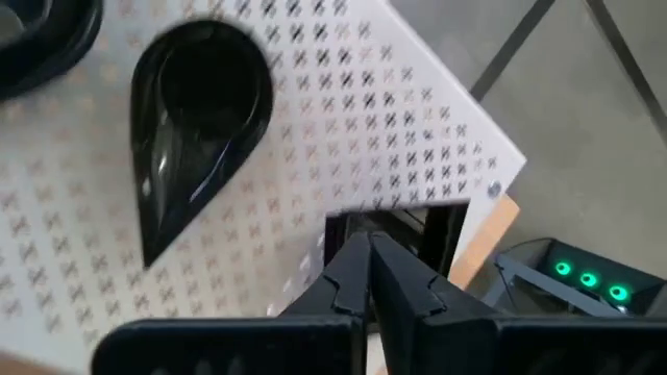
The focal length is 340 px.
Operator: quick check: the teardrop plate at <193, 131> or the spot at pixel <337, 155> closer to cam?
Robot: The teardrop plate at <193, 131>
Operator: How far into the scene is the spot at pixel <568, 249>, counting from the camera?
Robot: 1.510 m
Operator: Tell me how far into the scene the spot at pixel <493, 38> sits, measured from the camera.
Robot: 1.340 m
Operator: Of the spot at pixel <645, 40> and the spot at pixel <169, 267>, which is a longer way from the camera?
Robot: The spot at pixel <645, 40>
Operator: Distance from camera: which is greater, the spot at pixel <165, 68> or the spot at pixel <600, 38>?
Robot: The spot at pixel <600, 38>
